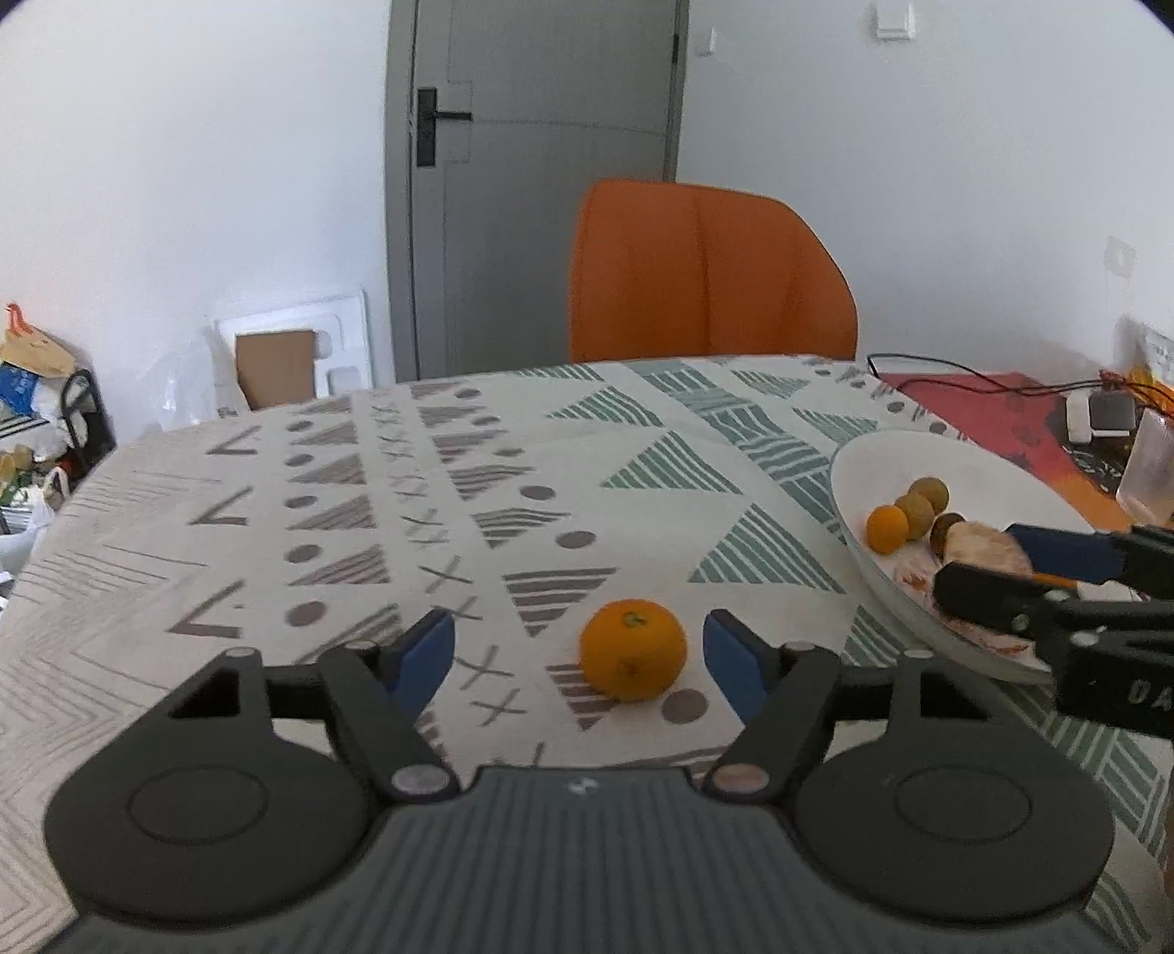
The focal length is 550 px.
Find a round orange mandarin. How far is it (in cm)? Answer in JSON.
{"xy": [634, 649], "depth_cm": 17.8}
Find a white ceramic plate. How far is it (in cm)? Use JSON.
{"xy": [954, 462], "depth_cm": 29.8}
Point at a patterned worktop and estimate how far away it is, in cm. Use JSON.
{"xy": [367, 514], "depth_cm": 26.8}
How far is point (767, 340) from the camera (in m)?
0.762
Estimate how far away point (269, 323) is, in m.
1.300
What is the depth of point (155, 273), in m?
1.084
